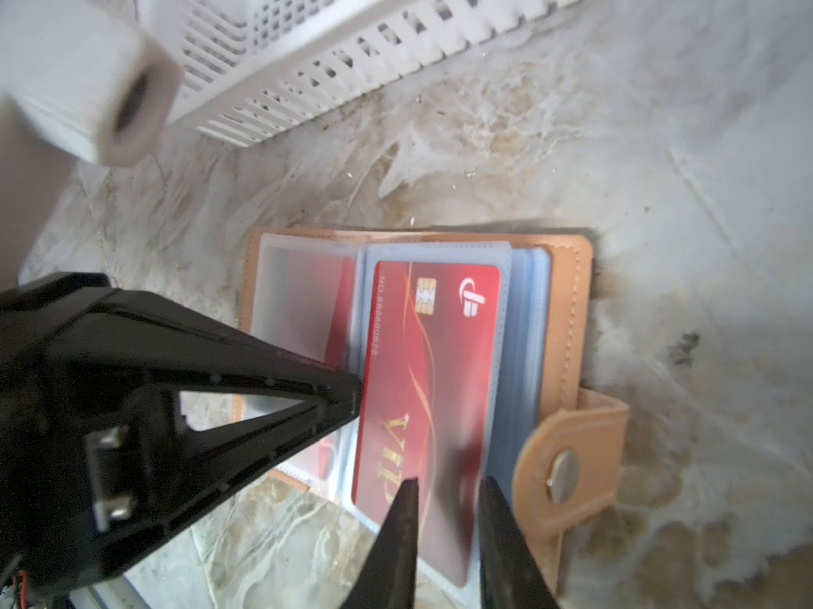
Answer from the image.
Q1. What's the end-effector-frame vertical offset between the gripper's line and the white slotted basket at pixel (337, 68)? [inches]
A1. 4.1 inches up

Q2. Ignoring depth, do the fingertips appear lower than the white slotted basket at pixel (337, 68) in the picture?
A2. yes

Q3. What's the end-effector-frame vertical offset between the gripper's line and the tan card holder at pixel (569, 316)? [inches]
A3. 1.6 inches up

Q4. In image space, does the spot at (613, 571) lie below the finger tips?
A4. yes

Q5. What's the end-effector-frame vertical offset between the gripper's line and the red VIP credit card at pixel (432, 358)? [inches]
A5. 0.9 inches up

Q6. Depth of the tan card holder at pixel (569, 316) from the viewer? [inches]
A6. 3.8 inches

